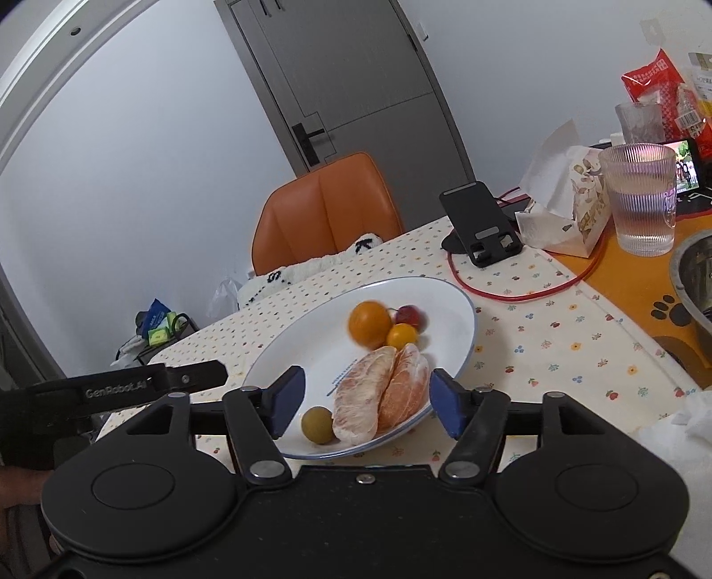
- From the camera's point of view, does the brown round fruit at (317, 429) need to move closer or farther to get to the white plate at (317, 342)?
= farther
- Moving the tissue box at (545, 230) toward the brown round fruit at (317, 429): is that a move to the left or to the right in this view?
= left
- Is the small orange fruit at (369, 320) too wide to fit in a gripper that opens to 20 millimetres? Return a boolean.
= true
